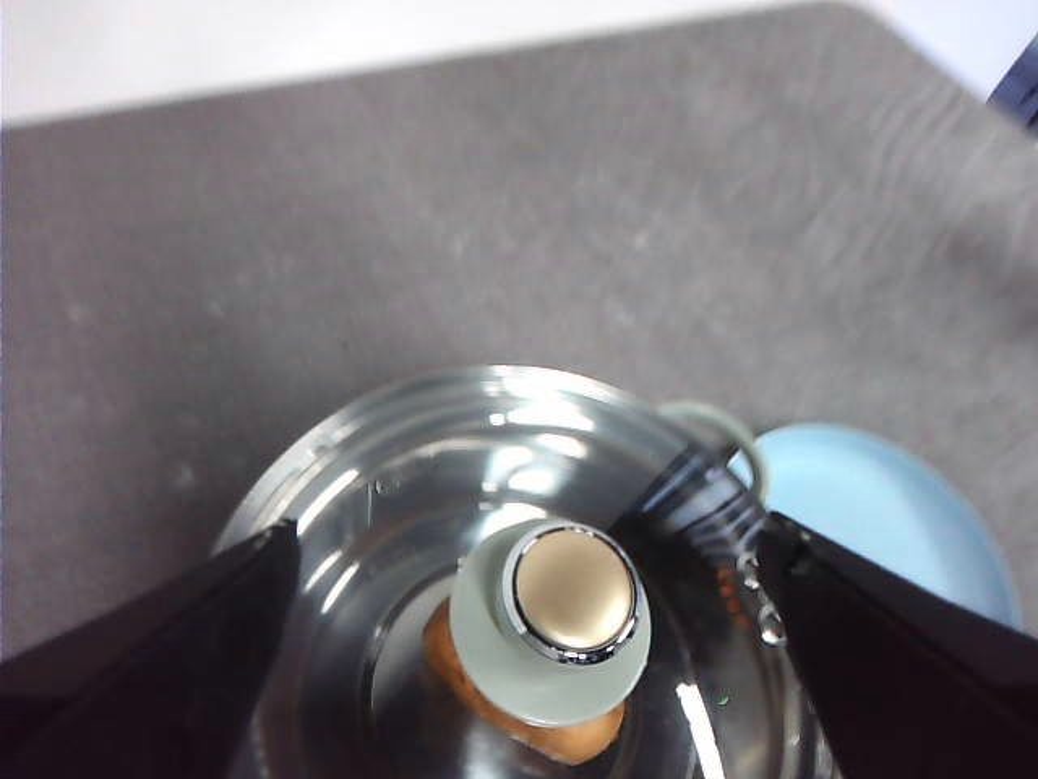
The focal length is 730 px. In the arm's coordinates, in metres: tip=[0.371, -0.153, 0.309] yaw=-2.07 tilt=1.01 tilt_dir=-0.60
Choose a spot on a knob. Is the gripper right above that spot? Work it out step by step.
Knob: at (552, 625)
Where the gripper would land: below the image
Offset right in the image ≈ 0.023 m
Offset up in the image ≈ 0.022 m
Image right, in the arm's axes = (cos(yaw), sin(yaw)) = (cos(-2.07), sin(-2.07)) = (-0.479, -0.878)
Image up, in the arm's axes = (-sin(yaw), cos(yaw)) = (0.878, -0.479)
Move = offset right × image right + offset up × image up = 0.023 × (-0.479, -0.878) + 0.022 × (0.878, -0.479) = (0.008, -0.031) m
Target = tip + move = (0.371, -0.153) + (0.008, -0.031) = (0.379, -0.184) m
Distance to move = √(0.008² + (-0.031)²) = 0.032 m
Lined up (within 0.02 m)? 0.032 ≥ 0.02, so no
